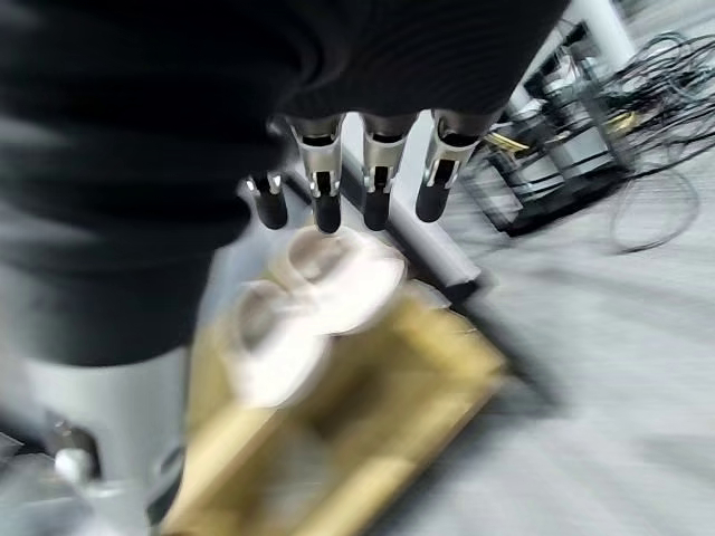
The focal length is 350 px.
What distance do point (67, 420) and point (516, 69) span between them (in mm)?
115

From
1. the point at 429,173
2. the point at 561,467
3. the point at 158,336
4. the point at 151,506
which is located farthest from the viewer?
the point at 561,467

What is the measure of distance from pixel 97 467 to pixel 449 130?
0.132 meters

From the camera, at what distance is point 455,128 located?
0.354 feet

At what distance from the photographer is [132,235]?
0.051 m

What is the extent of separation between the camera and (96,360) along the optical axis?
0.064 m

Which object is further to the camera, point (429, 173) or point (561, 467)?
point (561, 467)

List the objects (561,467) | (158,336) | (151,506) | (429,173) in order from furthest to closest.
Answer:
(561,467), (429,173), (151,506), (158,336)

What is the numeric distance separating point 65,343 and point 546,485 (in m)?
0.738

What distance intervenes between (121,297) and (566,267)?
1.131m

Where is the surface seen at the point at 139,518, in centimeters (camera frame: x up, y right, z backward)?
(-6.7, -5.8, -10.1)

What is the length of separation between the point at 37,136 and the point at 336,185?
0.124 meters

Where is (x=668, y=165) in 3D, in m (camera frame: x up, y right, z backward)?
(0.355, 0.976, -1.044)

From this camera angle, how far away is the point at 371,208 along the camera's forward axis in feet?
0.584

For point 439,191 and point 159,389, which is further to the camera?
point 439,191

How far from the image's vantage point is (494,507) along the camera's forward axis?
62.5 centimetres

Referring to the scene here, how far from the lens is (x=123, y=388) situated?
0.070 m

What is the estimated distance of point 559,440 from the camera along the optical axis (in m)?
0.636

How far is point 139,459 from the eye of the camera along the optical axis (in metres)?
0.086

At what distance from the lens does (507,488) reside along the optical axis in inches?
24.91

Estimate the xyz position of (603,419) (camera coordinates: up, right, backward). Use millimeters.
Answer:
(-233, 456, -613)
